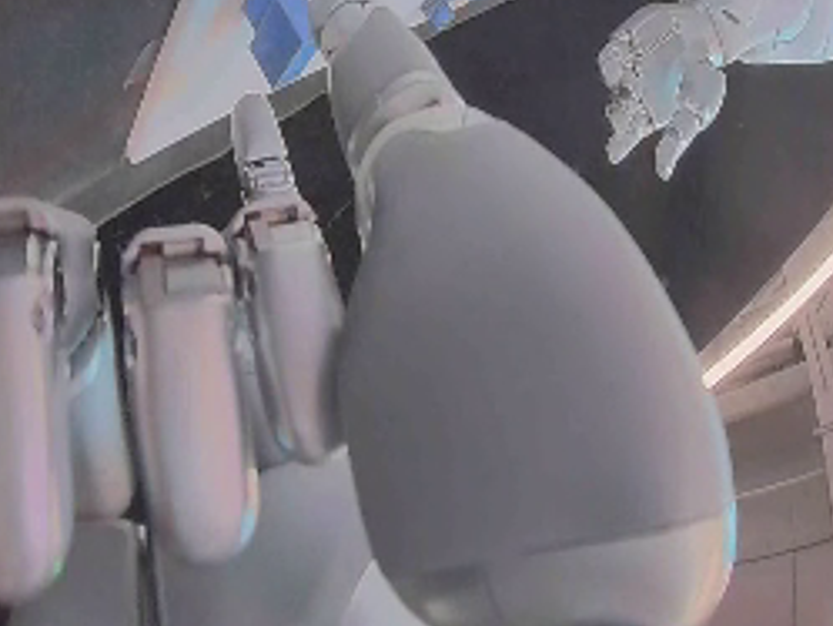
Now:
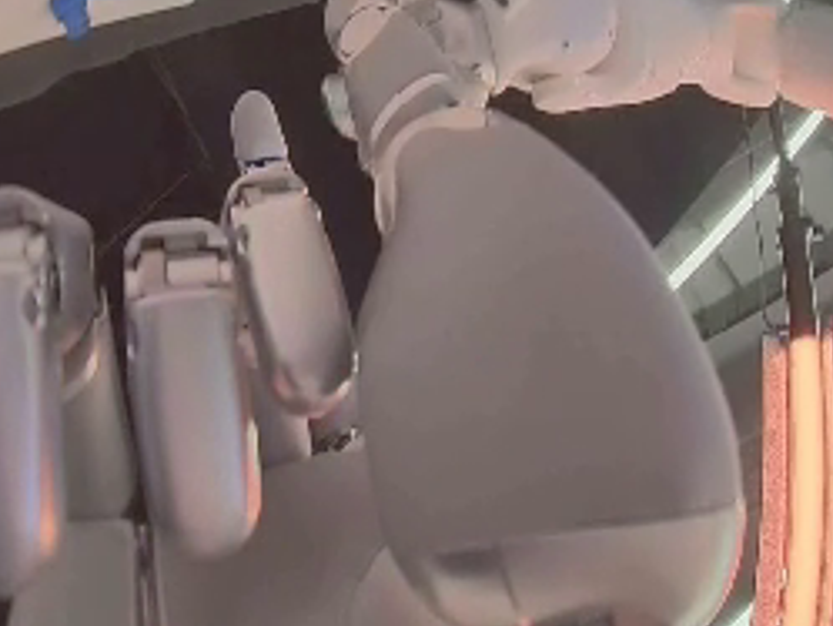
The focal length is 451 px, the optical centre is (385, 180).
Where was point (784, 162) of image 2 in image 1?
out of view
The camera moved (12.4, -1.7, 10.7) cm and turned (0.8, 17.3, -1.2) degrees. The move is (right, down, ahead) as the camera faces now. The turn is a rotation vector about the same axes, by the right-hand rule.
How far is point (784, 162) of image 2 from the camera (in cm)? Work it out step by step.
Match in image 1: out of view, so can't triangulate
Estimated depth ≈ 54.1 cm
